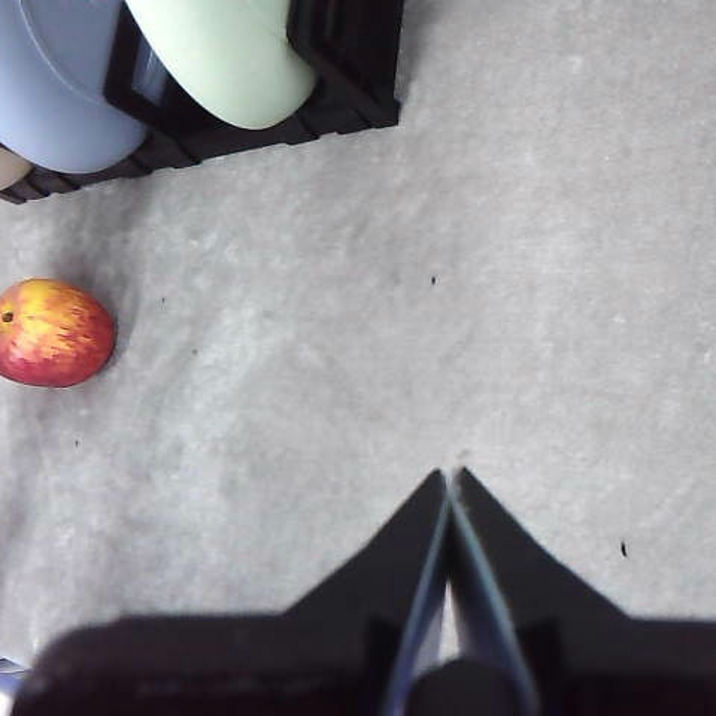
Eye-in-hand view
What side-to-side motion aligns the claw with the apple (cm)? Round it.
26 centimetres to the left, approximately.
